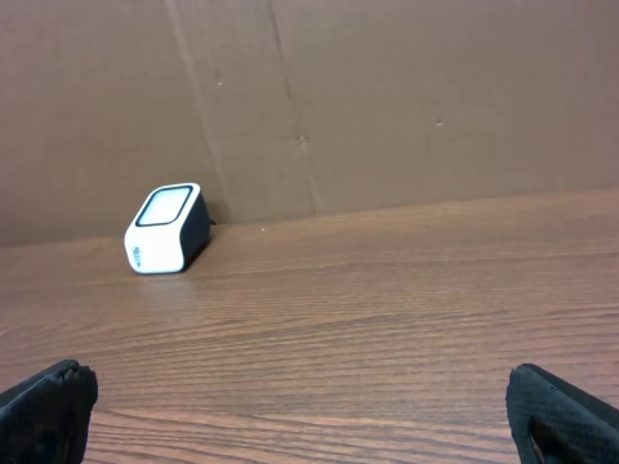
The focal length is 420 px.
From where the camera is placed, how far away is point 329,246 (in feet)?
1.821

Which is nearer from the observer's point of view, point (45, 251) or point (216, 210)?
point (216, 210)

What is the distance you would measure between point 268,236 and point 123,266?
229 millimetres

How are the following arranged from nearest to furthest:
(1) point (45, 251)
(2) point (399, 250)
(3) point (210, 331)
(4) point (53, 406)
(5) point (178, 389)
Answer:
(4) point (53, 406), (5) point (178, 389), (3) point (210, 331), (2) point (399, 250), (1) point (45, 251)

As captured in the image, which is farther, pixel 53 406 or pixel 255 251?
pixel 255 251

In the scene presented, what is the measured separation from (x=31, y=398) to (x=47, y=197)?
841 millimetres

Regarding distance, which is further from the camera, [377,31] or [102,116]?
[102,116]

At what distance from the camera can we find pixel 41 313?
21.69 inches

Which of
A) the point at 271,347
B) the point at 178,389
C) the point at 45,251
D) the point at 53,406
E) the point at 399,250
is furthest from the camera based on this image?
the point at 45,251

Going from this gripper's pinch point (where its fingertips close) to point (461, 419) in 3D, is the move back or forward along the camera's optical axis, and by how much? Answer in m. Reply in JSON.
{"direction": "forward", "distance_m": 0.194}

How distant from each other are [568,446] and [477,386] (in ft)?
0.857

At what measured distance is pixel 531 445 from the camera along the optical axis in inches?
3.35

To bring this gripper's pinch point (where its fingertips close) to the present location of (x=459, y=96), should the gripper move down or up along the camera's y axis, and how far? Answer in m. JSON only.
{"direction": "up", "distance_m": 0.210}

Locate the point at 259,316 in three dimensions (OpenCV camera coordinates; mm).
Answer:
(-53, 90, 447)

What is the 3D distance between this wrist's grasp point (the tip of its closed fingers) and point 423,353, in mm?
282

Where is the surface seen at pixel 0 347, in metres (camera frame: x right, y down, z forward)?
(-0.369, 0.138, 0.495)

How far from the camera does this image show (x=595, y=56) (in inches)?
19.14

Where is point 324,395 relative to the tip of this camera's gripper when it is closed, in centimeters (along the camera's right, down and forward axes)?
(1.2, 9.6, 23.8)

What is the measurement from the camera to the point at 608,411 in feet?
0.227

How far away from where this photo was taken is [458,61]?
1.707 feet

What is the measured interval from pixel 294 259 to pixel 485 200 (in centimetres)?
28.0

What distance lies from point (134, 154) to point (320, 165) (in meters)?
0.315

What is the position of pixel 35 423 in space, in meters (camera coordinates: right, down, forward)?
(-0.050, 0.035, 0.076)

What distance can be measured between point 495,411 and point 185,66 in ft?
1.878

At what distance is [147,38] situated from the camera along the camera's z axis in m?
0.596

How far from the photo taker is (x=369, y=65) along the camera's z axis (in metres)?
0.546

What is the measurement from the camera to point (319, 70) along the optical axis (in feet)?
1.844
